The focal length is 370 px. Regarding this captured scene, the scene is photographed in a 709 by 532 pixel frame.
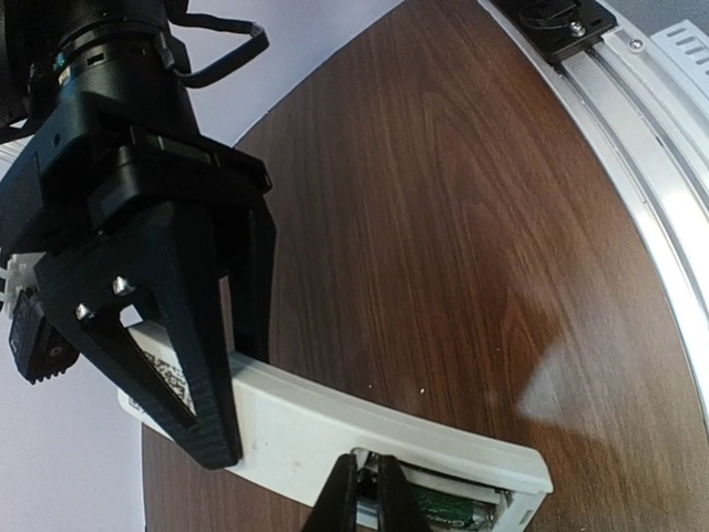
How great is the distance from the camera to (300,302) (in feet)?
1.086

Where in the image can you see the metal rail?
(654, 211)

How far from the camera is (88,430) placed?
0.480 m

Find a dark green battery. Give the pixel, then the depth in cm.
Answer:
[460, 512], 9.2 cm

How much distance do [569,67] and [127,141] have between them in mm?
280

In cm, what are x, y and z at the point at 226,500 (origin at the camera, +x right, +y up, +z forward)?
(-14.4, -23.4, 32.6)

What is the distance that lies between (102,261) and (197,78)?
7.1cm

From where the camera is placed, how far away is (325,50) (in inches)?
17.86

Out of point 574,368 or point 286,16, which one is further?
point 286,16

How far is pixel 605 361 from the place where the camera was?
6.35 inches

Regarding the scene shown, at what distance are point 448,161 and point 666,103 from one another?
16.5 centimetres

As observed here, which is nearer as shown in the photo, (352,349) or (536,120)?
(536,120)

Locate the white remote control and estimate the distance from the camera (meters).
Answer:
[332,427], 0.098 meters

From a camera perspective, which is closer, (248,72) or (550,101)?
(550,101)

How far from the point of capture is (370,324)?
0.271m

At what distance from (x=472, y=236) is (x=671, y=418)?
0.535 feet

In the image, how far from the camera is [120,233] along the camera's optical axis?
8.0cm

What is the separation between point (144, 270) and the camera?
8.3 centimetres

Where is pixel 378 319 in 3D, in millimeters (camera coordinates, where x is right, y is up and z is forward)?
(10, -30, 267)

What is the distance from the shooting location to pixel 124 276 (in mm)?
84
